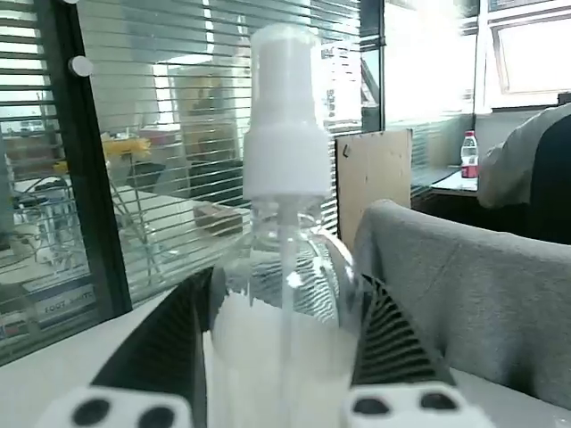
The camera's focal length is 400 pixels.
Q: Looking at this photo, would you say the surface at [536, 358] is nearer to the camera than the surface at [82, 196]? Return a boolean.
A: true
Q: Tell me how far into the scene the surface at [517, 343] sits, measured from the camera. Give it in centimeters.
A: 47.5 cm.
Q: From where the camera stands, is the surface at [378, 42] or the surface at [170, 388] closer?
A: That's the surface at [170, 388].
